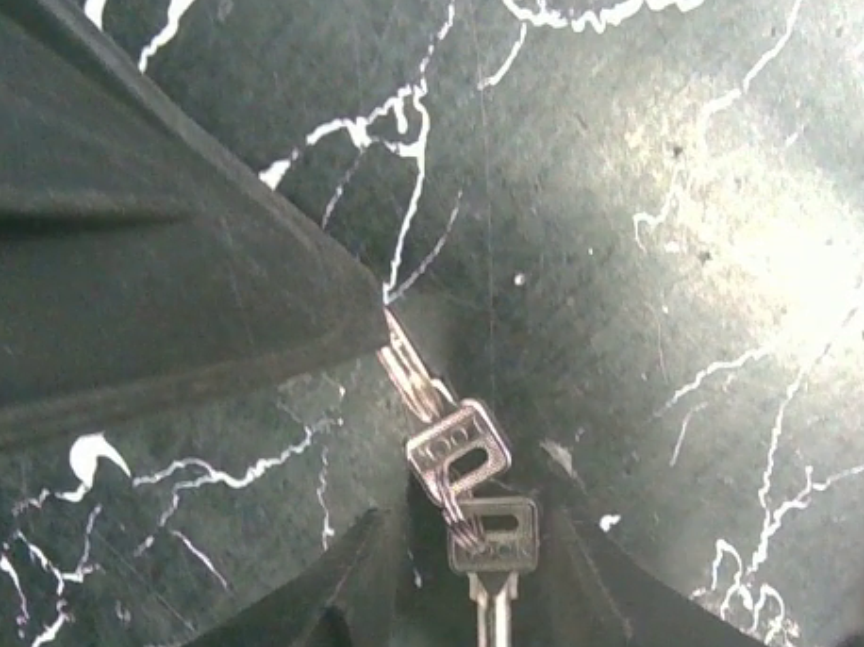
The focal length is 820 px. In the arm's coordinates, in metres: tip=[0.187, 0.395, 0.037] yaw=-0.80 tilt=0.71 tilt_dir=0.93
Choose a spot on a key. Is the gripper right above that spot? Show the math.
Key: pixel (502, 557)
Spot straight below the gripper: (456, 490)
Gap right in the image: about 0.009 m
Gap up in the image: about -0.014 m
Image right, in the arm's axes = (cos(yaw), sin(yaw)) = (cos(-0.80), sin(-0.80)) = (0.697, -0.717)
Image up, in the arm's axes = (-sin(yaw), cos(yaw)) = (0.717, 0.697)
Move = gap right * image right + gap up * image up = 0.009 * (0.697, -0.717) + (-0.014) * (0.717, 0.697) = (-0.004, -0.016) m
Goal = tip + move = (0.187, 0.395) + (-0.004, -0.016) = (0.183, 0.379) m
Length of the move = sqrt((-0.004)^2 + (-0.016)^2) = 0.016 m
Lined up (within 0.02 m)? 0.016 < 0.02, so yes
